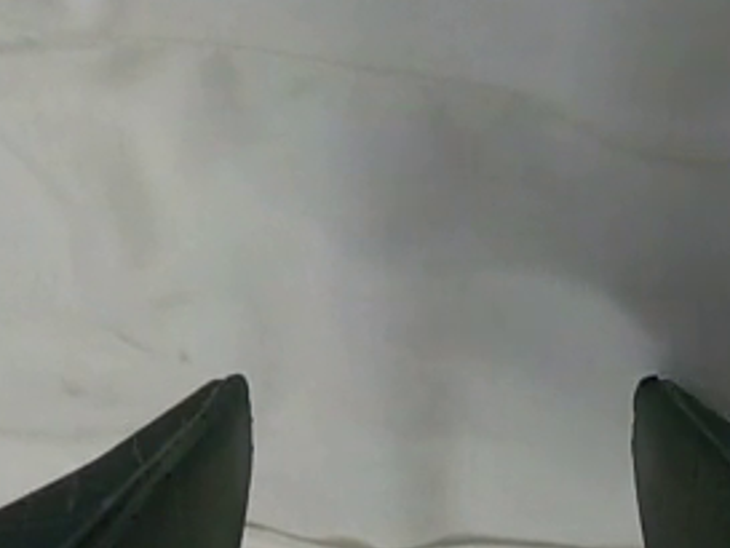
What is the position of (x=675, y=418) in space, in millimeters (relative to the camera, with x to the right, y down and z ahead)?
(37, 17, 122)

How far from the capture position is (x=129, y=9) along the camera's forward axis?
0.543 ft

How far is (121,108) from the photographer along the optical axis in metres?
0.179

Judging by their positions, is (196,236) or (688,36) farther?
(196,236)

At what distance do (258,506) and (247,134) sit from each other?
100 millimetres

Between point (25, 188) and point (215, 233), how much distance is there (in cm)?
4.3

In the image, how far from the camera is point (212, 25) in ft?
0.524

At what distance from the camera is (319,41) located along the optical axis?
0.501ft

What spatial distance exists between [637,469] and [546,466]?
44 mm

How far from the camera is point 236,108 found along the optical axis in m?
0.168

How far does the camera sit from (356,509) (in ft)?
0.726

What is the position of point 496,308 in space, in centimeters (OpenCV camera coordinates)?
(2.1, 0.6, 16.9)

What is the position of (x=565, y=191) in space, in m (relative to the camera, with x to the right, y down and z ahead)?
(0.029, -0.012, 0.149)

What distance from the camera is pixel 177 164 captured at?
182 millimetres

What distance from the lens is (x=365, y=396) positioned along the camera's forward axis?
19.7cm

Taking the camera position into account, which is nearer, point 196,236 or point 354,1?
point 354,1

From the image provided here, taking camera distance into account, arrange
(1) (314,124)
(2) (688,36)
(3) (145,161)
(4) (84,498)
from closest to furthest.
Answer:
(4) (84,498) → (2) (688,36) → (1) (314,124) → (3) (145,161)

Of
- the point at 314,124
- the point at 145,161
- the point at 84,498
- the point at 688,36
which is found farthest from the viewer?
the point at 145,161

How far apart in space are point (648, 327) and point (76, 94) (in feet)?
0.337

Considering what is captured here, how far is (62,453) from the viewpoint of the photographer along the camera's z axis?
0.862 ft

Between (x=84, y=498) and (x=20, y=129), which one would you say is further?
(x=20, y=129)

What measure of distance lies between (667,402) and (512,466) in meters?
0.065
